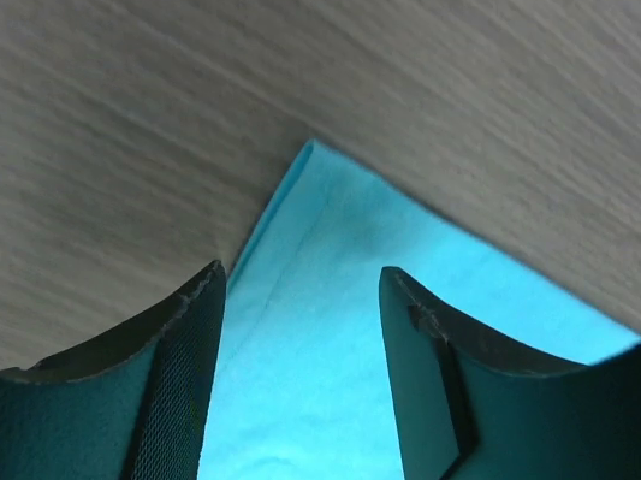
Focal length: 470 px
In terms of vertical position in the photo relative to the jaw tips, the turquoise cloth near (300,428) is further down.
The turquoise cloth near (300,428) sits 8.0 centimeters from the gripper's fingertips.
